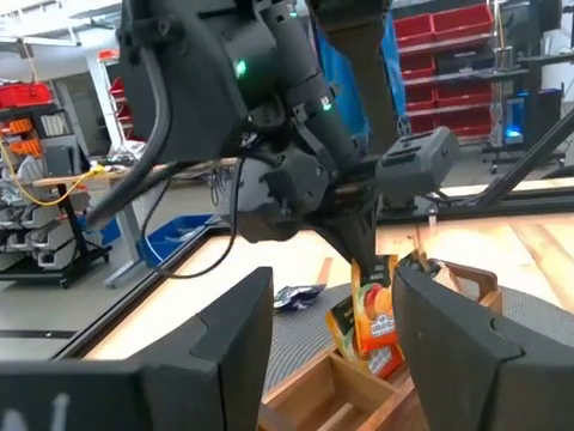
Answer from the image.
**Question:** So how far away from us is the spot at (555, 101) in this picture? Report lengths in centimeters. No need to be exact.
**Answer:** 340

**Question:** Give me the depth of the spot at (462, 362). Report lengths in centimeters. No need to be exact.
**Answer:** 7

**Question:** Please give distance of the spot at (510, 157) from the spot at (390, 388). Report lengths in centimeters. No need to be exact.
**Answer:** 398

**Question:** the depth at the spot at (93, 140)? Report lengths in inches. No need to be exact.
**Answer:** 200

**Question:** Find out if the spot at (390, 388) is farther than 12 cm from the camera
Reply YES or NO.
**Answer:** YES

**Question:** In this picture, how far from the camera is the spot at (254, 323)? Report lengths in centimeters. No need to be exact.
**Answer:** 8

